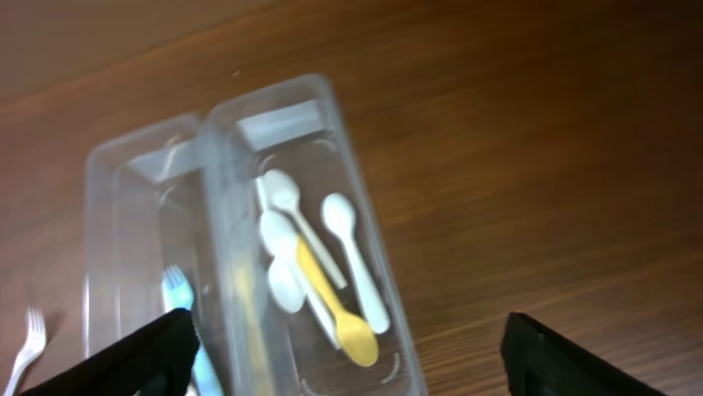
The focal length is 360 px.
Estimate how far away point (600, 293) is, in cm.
34.3
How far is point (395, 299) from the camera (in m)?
0.368
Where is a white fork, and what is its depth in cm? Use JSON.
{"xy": [35, 342], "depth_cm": 40.7}
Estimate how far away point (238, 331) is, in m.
0.380
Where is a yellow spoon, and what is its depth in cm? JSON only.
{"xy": [355, 334], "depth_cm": 34.7}
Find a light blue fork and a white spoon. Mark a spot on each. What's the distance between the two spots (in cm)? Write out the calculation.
Light blue fork: pixel (177, 290), depth ≈ 39.7 cm
White spoon: pixel (337, 209), depth ≈ 39.7 cm
Gap across the image ≈ 20.1 cm
Depth gap = 39.7 - 39.7 = 0.0 cm
Distance = √(gap across the image² + depth gap²) = √(20.1² + 0.0²) = 20.1 cm
